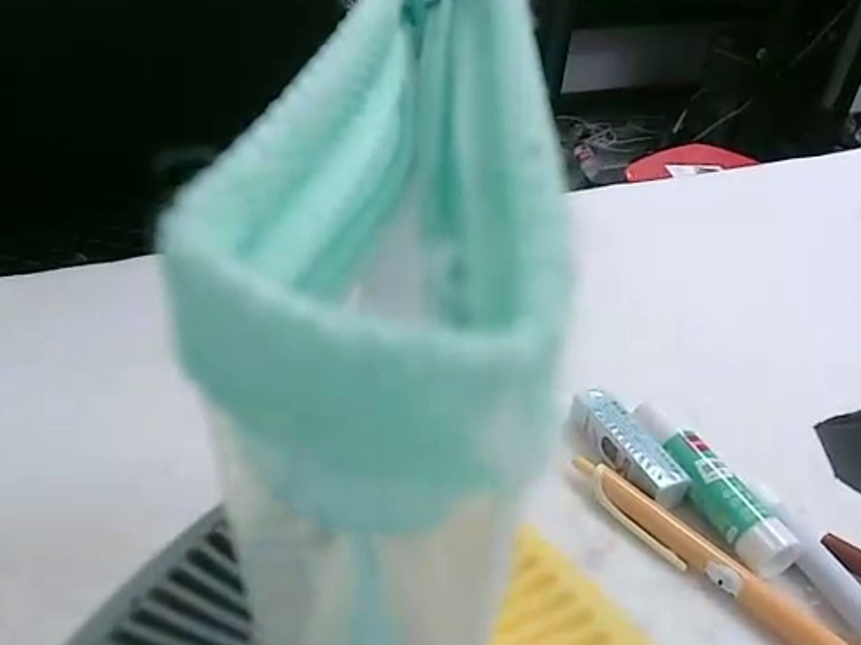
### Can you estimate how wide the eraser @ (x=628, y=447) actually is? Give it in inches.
About 0.8 in.

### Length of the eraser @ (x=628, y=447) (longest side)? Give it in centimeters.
I'd put the eraser @ (x=628, y=447) at 6.2 cm.

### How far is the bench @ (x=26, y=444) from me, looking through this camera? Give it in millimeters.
Around 325 mm.

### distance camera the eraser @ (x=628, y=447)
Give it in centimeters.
I'd say 32.2 cm.

